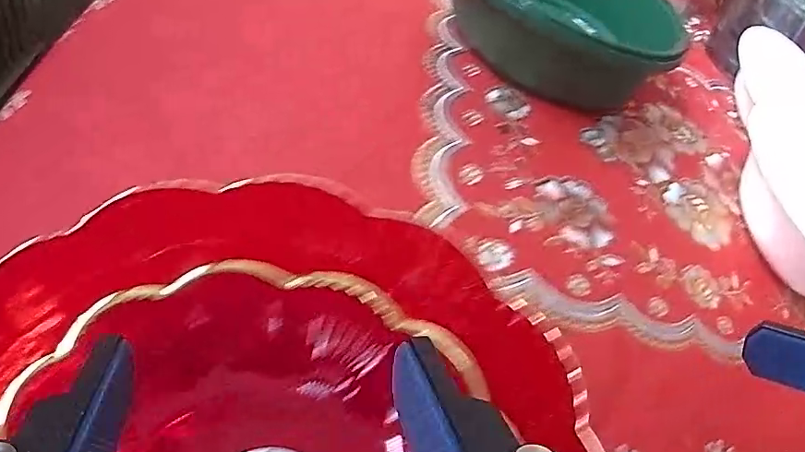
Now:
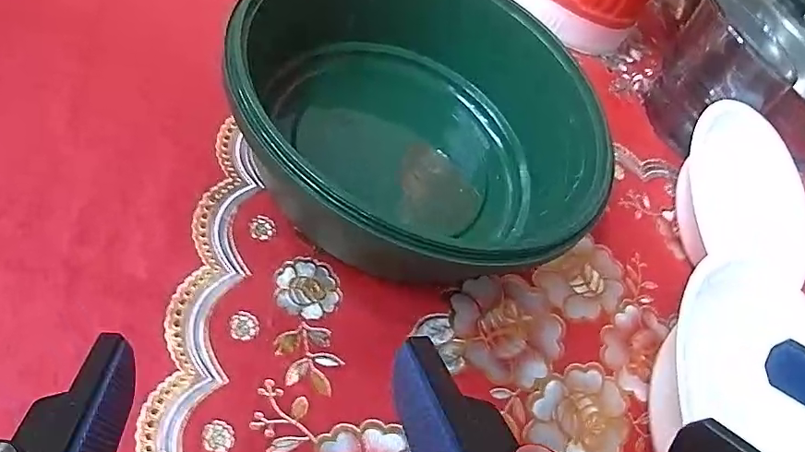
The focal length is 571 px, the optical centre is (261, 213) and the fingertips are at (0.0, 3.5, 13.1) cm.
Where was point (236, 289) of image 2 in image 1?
[462, 98]
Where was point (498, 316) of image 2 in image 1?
[630, 137]
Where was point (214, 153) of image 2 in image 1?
[428, 30]
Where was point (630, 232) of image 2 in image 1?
[707, 116]
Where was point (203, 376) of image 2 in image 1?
[451, 141]
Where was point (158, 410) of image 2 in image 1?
[426, 156]
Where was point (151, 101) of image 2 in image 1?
[377, 0]
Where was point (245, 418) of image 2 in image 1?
[485, 165]
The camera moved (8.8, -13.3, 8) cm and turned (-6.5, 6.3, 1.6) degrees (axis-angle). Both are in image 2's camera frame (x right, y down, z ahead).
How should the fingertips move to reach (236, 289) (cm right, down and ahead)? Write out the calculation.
Same point in image 1: (462, 98)
Lens distortion: small
With the camera's turn undone = (462, 98) rotated by (6.5, -6.3, -1.6) degrees = (394, 29)
Parallax in y = 29 - 289 = -260 px
Pixels from centre = 29 - 213 = -184 px
Depth = (focal length * move down - pixels from centre * move ahead) / parallax = (571 * (-13.3) - (-184) * 8) / (-260) = (-7594.3 - (-1472)) / (-260) = -6122.3 / (-260) = 23.5 cm
Right of the camera = (x - centre x) * depth / focal length = (236 - 261) * 23.5 / 571 = -1.0 cm
Down from the camera = (y - centre y) * depth / focal length = (289 - 213) * 23.5 / 571 = 3.1 cm
Offset = (right, down, depth) - fingertips = (-1.0, 3.1, 23.5) - (0.0, 3.5, 13.1) = (-1.0, -0.4, 10.4) cm
Between the fingers? no
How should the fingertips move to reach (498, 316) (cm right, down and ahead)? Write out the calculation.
Same point in image 1: (630, 137)
Lens distortion: too large to triangulate
Depth: about 23.6 cm
Right of the camera: about 10.5 cm
Down from the camera: about 4.6 cm
Offset = (right, down, depth) - fingertips = (10.5, 4.6, 23.6) - (0.0, 3.5, 13.1) = (10.5, 1.1, 10.5) cm
Between the fingers? no
